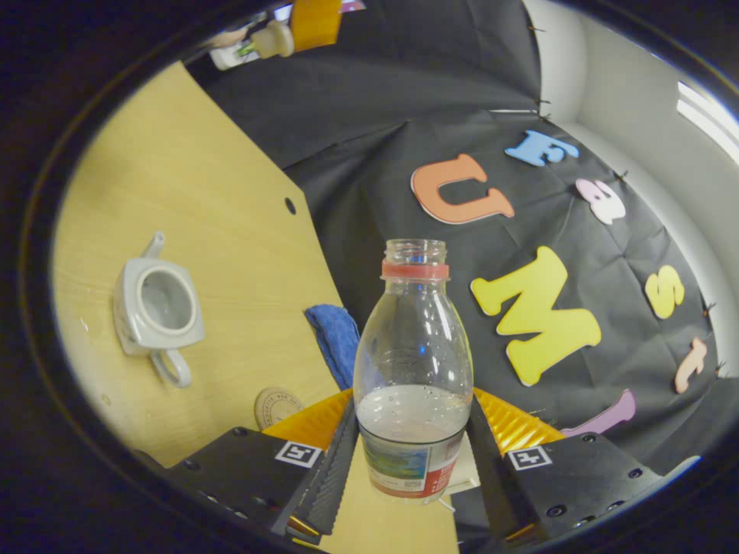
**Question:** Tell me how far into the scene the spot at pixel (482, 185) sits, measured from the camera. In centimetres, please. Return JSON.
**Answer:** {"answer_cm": 82.2}

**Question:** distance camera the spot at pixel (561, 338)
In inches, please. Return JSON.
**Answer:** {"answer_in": 20.3}

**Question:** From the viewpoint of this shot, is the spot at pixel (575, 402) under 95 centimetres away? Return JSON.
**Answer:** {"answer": true}

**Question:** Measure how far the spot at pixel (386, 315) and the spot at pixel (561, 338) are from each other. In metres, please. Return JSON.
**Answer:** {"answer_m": 0.680}

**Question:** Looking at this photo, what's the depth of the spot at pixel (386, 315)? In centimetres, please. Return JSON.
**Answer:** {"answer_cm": 11.2}

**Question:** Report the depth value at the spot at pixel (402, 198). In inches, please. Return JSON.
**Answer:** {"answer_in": 33.5}

